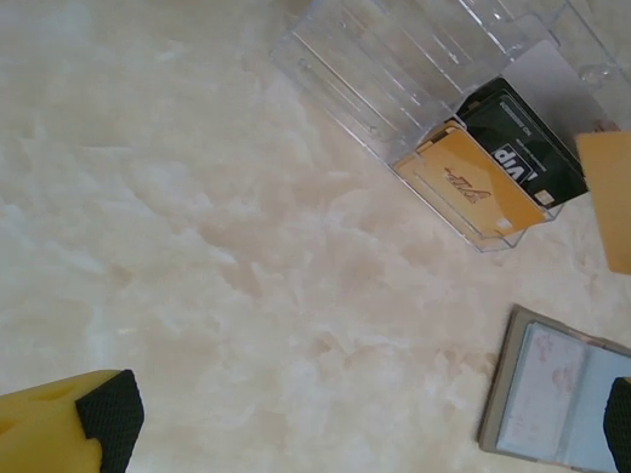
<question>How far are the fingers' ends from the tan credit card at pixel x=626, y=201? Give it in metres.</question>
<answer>0.194 m</answer>
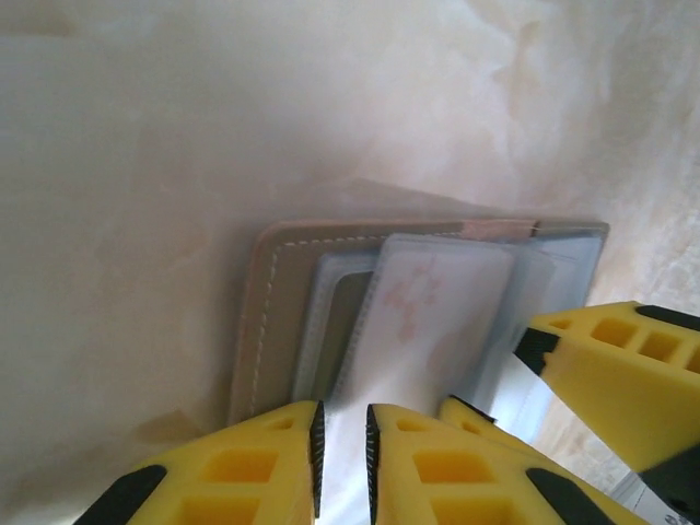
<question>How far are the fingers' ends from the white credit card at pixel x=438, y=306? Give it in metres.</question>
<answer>0.040 m</answer>
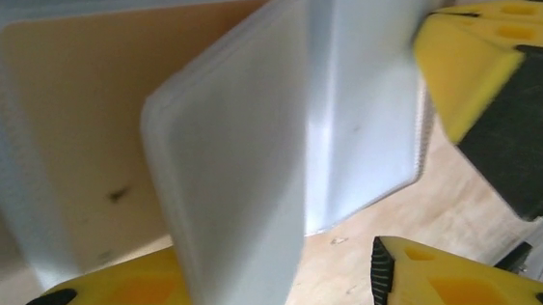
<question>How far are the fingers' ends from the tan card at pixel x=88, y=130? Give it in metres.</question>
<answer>0.057 m</answer>
